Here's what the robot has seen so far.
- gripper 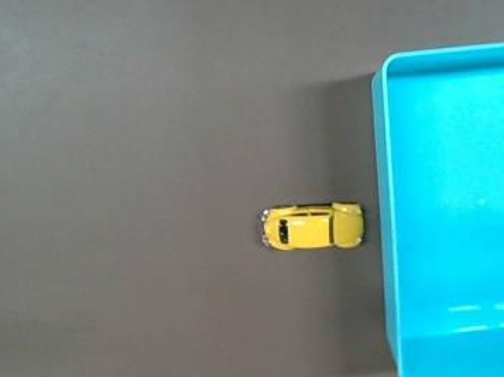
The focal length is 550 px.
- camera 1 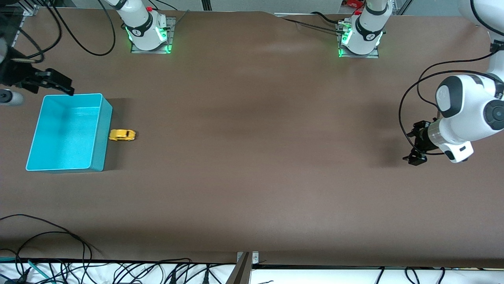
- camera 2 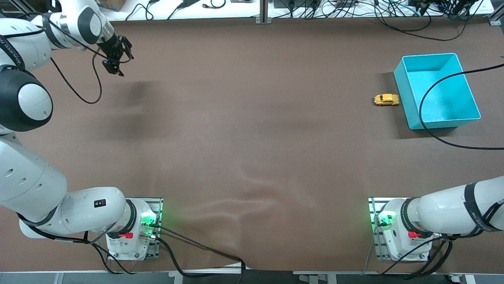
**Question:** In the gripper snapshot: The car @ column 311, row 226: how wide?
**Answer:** About 4.6 centimetres

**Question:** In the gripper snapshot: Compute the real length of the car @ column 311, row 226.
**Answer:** About 10.6 centimetres

